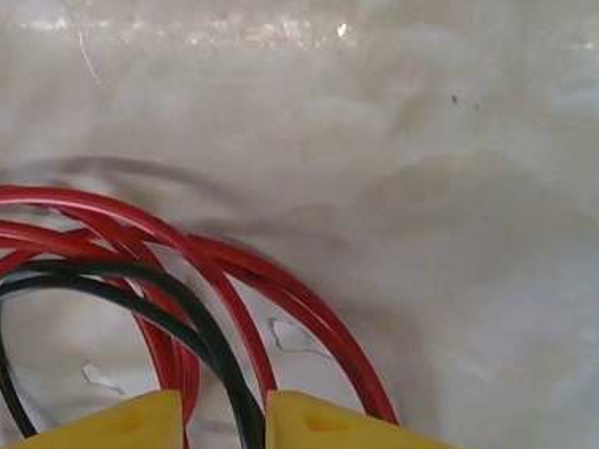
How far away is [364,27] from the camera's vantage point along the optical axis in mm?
113

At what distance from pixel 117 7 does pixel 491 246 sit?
86 millimetres

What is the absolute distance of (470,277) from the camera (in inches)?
4.93

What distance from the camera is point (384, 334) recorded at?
133 millimetres

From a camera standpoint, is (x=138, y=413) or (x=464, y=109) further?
(x=464, y=109)

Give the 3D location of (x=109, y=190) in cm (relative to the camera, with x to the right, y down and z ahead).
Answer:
(-4.2, -0.7, 13.4)

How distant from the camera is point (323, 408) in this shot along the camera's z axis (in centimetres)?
8.6

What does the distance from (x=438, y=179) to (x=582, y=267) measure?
30 millimetres

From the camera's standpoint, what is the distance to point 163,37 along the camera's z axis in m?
0.120

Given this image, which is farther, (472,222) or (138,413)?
(472,222)

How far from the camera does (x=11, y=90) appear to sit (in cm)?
13.1

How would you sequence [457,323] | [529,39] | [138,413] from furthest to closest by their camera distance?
1. [457,323]
2. [529,39]
3. [138,413]

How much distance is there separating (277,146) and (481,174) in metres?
0.038

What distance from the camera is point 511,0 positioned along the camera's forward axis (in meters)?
0.107

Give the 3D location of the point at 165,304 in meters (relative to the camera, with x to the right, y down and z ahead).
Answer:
(-0.027, 0.016, 0.124)

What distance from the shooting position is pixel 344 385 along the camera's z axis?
0.455 feet

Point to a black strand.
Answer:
(245, 435)

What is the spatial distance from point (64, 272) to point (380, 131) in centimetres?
7.0
